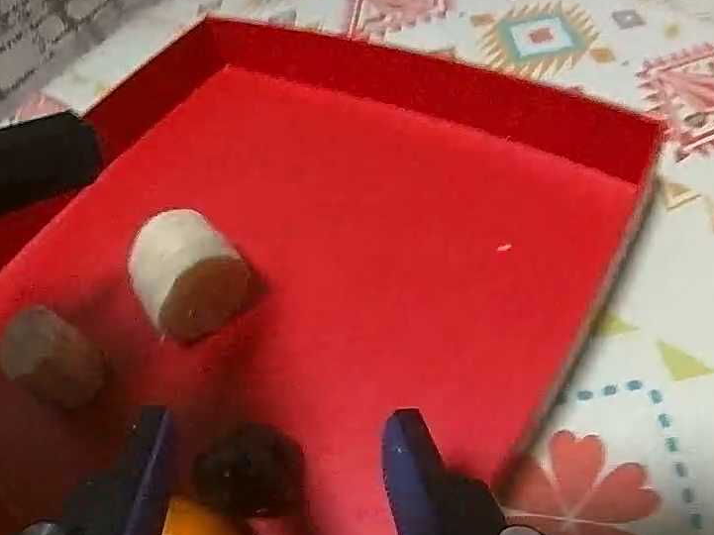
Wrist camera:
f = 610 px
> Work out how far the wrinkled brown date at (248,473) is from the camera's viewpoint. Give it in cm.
~15.1 centimetres.
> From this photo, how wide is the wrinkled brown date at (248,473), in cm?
~3.0 centimetres.
